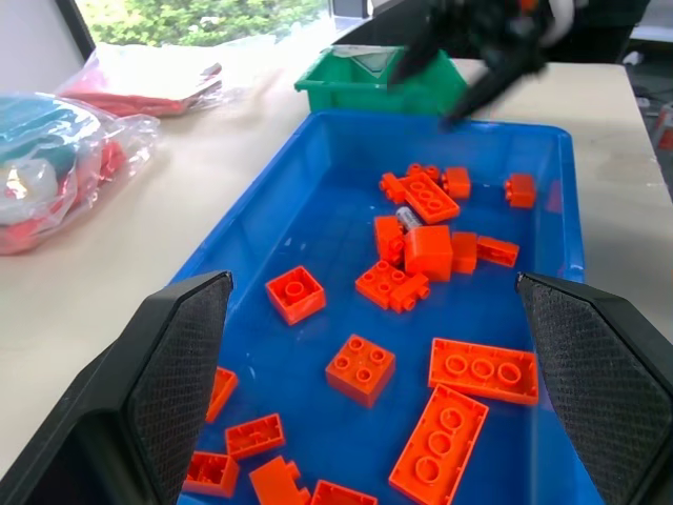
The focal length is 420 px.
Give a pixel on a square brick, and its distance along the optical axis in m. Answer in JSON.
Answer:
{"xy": [428, 251], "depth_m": 0.280}

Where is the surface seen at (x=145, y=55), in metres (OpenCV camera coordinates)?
(-0.291, -0.308, 0.633)

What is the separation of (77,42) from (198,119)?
1.433 feet

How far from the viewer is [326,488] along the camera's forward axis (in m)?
0.198

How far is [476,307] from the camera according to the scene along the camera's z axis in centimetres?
27.7

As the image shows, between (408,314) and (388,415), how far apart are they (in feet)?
0.235

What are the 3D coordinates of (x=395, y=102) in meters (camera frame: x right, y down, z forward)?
(0.057, -0.143, 0.386)

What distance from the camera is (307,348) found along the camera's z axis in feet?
0.878

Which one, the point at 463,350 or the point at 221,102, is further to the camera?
the point at 221,102

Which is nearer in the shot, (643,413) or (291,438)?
(643,413)

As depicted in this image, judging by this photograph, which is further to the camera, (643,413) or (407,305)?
(407,305)

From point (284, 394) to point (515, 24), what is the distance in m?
0.263

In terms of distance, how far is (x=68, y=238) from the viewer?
1.295 feet

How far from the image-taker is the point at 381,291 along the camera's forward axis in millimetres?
283

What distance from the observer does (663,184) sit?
1.215 feet

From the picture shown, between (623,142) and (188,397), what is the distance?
0.506 metres

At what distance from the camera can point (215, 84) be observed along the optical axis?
586 millimetres

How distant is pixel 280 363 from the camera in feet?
0.859
